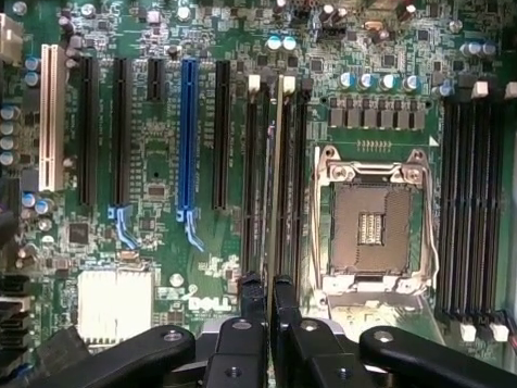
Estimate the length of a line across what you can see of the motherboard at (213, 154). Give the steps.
Real size ≈ 31.6 cm
Edge pixels: (1, 149), (510, 163)
Size in the image = sqrt((510 - 1)^2 + (163 - 149)^2) = 509 px
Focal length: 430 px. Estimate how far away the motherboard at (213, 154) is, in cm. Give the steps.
Distance = focal length * real size / size in the image = 430 * 31.6 / 509 = 26.7 cm
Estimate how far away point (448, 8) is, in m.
0.266
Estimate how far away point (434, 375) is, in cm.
8.9
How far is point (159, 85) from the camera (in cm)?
25.3
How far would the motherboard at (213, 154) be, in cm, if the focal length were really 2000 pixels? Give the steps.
Distance = focal length * real size / size in the image = 2000 * 31.6 / 509 = 124.2 cm
